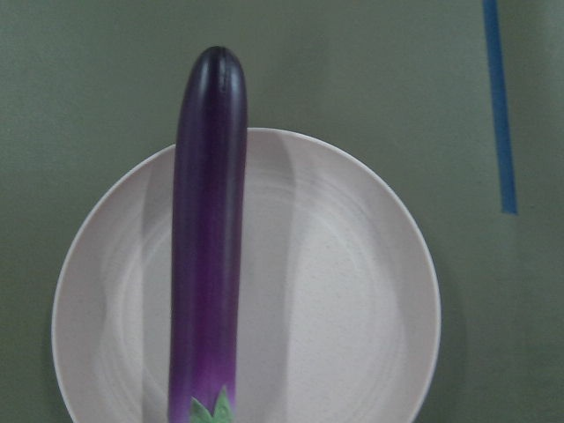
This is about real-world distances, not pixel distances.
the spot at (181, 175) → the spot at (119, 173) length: 0.087 metres
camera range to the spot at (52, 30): 0.315 metres
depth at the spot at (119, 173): 0.291 metres
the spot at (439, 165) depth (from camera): 0.286 metres
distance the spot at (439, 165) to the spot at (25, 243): 0.292 metres
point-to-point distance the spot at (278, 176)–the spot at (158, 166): 0.079 metres
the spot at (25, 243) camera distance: 0.283 metres
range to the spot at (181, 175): 0.228 metres
